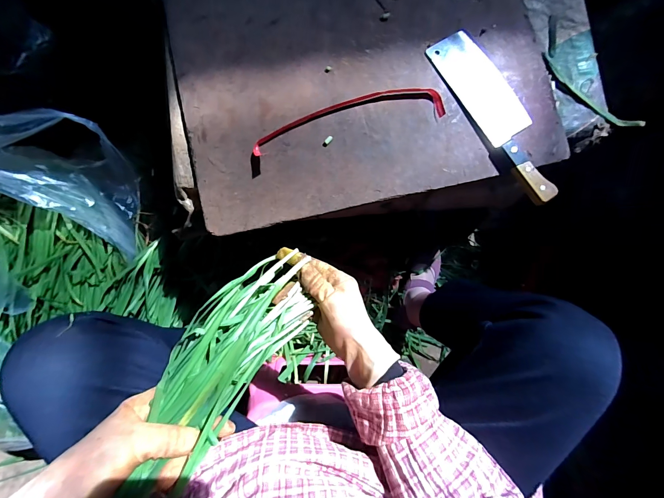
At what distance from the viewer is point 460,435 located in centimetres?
32.1

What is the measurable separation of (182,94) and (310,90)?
18.5 centimetres

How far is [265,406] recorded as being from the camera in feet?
1.610

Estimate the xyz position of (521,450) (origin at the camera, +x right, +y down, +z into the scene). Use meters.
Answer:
(0.201, 0.214, 0.316)

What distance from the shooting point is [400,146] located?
1.377 feet

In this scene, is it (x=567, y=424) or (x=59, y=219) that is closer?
(x=567, y=424)

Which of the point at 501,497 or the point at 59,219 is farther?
the point at 59,219

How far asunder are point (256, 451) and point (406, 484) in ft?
0.527

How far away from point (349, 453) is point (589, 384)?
0.849 ft

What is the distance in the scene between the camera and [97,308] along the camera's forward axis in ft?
1.898

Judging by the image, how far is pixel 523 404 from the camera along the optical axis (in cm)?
30.8

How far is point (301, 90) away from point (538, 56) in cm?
35.0

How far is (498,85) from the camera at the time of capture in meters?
0.426

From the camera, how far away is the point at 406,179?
417 millimetres

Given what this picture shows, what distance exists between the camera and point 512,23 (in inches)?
17.33

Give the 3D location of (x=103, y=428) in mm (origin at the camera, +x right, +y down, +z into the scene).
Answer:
(-201, 158, 262)

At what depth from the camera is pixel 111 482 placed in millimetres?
244

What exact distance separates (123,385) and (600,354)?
1.691 feet

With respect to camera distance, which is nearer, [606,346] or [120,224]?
[606,346]

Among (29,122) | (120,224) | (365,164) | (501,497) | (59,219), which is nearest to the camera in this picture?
(501,497)

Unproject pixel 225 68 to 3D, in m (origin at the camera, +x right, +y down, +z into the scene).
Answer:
(-0.154, -0.260, 0.431)

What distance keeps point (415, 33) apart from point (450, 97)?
0.109m

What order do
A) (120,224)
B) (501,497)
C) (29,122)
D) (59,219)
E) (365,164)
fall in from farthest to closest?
1. (120,224)
2. (59,219)
3. (29,122)
4. (365,164)
5. (501,497)
